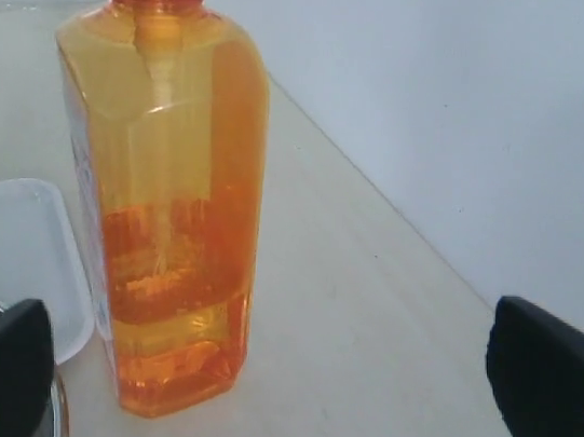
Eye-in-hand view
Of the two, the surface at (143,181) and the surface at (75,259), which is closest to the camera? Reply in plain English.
The surface at (143,181) is nearer.
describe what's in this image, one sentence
A translucent orange bottle with some liquid in it stands on a pale surface next to a whitish plastic tray or lid, with a plain light wall behind and dark gripper fingers at both sides.
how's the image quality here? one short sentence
It's bright enough but a bit soft, with little fine detail.
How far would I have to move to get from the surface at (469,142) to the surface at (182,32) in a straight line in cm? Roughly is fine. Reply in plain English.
Approximately 25 cm.
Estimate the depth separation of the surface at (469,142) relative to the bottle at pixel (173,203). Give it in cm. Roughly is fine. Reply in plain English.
Looks like 17 cm.
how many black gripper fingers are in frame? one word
Two
